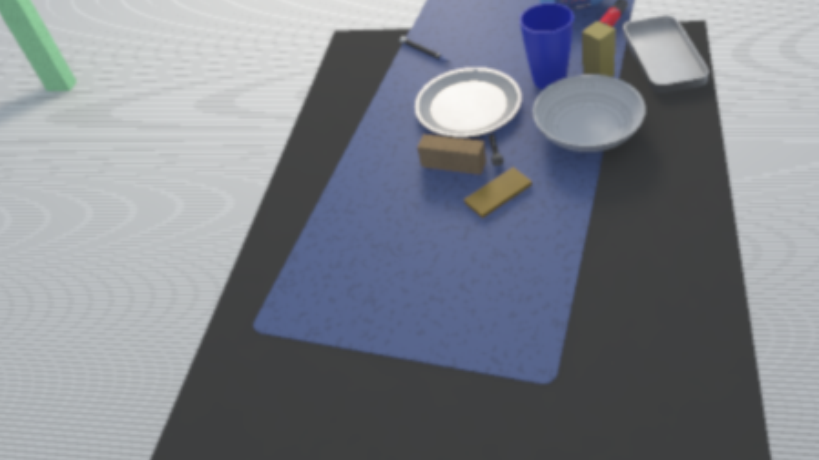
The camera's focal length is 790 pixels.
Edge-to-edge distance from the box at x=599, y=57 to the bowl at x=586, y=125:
1.8cm
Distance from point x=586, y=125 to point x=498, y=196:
15.5cm
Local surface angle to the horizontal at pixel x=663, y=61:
0 deg
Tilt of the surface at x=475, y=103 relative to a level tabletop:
0 deg
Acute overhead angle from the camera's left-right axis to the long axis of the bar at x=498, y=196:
35 deg
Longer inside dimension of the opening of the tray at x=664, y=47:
14.2cm
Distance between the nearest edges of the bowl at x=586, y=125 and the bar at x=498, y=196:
5.2cm
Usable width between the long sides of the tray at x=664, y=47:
6.9cm
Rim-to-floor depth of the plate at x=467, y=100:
0.8cm
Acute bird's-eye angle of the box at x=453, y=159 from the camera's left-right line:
20 deg
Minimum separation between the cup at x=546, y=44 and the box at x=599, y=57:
1.1cm
